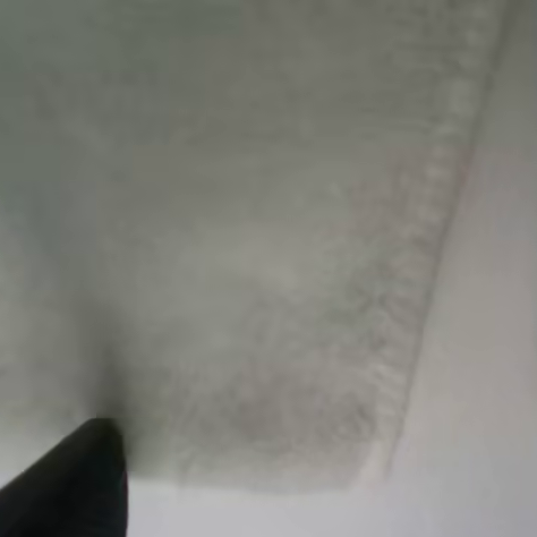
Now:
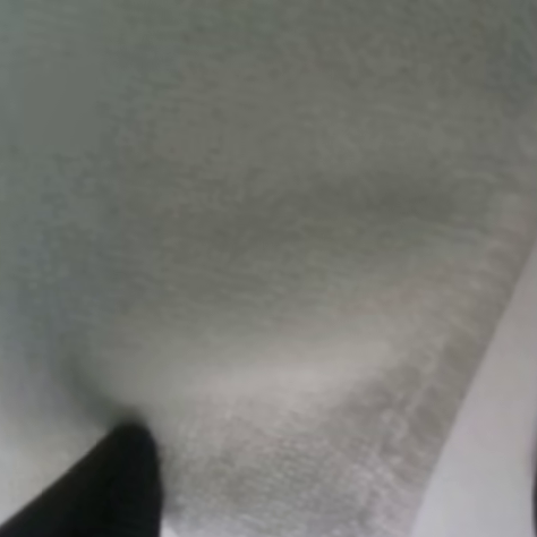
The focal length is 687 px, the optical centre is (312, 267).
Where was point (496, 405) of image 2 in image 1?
[465, 300]
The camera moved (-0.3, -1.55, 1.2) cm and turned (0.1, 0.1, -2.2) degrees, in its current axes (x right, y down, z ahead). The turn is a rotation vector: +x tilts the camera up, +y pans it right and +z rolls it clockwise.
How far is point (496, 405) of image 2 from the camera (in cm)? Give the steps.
Same point in image 1: (465, 300)
Lens distortion: small
Without the rotation = (465, 300) rotated by (-0.1, -0.1, 2.2) degrees = (462, 307)
Parallax in y = 307 - 405 = -98 px
Pixels from centre = 307 - 267 = 40 px
Depth = (focal length * move down - pixels from centre * move ahead) / parallax = (687 * (-1.55) - 40 * 1.2) / (-98) = (-1064.85 - 48) / (-98) = -1112.85 / (-98) = 11.4 cm
